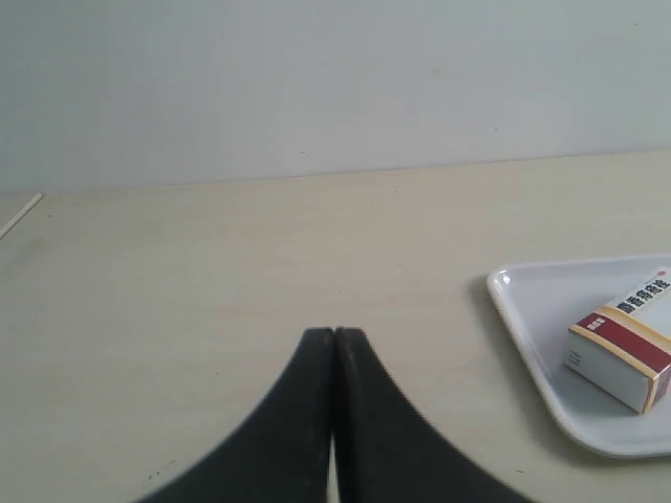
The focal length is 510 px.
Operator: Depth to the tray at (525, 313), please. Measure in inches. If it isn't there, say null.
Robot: 16.6 in.
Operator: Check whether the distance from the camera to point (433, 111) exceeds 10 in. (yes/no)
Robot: Yes.
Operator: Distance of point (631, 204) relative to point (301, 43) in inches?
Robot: 16.4 in.
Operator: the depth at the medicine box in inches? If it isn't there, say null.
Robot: 13.1 in.
